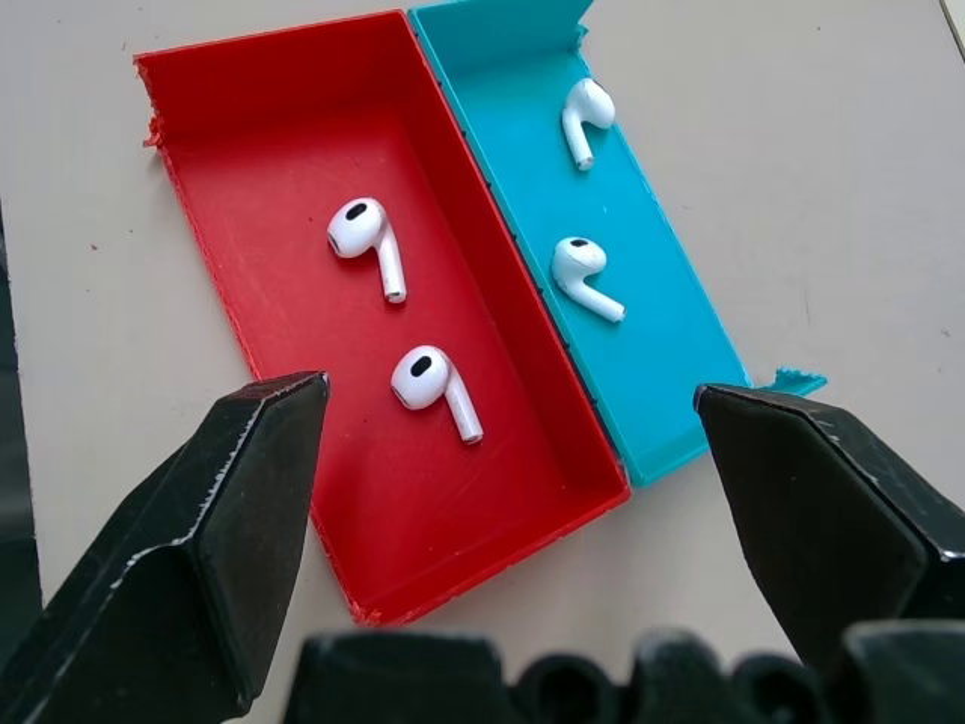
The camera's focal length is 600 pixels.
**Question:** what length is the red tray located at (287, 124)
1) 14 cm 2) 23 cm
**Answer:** 1)

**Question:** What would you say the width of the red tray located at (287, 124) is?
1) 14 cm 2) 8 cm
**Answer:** 2)

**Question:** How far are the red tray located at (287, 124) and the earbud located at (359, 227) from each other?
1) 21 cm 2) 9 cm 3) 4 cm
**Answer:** 3)

